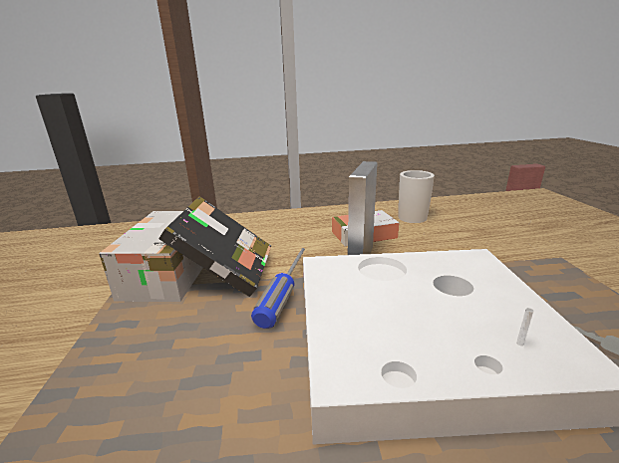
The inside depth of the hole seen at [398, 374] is 0.008 m.
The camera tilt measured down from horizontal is 24°.
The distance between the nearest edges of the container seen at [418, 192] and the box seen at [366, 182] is 0.100 m.
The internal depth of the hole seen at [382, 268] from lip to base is 0.008 m.
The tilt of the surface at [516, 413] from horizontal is 90°.
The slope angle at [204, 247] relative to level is 38°.
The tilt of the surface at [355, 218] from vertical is 0°.
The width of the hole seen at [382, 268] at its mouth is 0.044 m.
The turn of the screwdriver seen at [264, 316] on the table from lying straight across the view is 76°.
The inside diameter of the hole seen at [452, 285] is 0.032 m.
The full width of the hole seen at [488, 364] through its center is 0.016 m.
